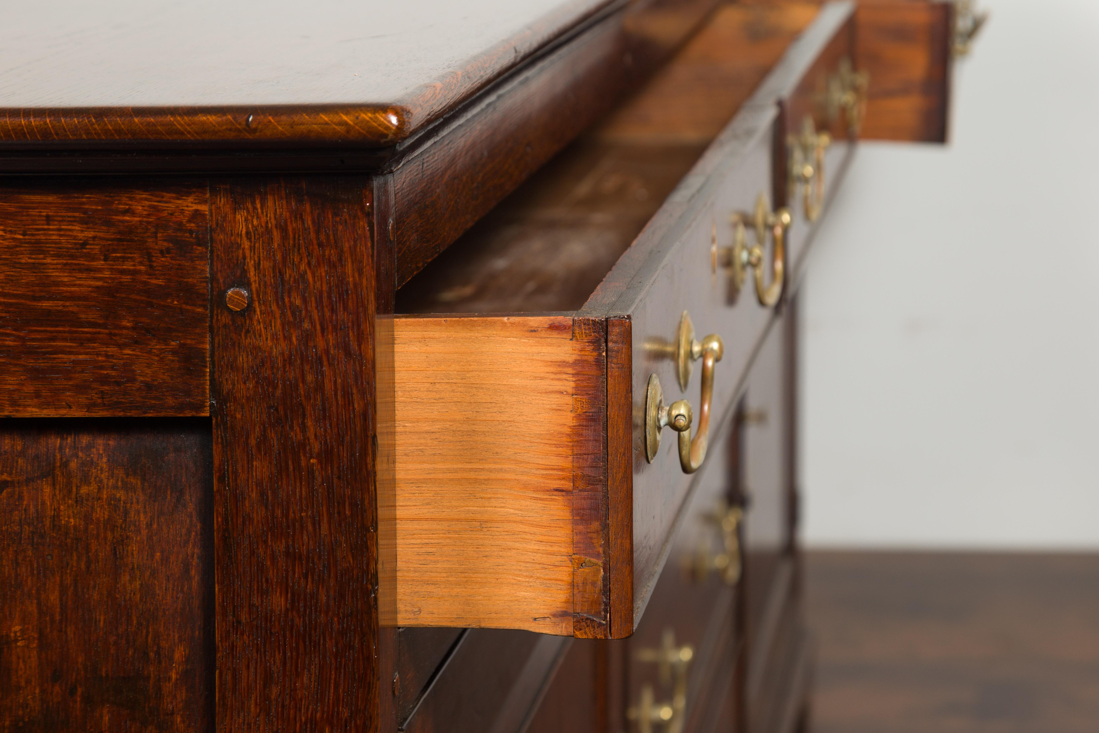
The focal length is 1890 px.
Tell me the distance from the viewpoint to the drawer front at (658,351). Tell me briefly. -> The drawer front at (658,351) sits about 99 centimetres away.
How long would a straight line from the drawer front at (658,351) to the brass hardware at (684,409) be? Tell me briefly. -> That's roughly 4 centimetres.
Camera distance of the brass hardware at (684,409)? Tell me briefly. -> It's 98 centimetres away.
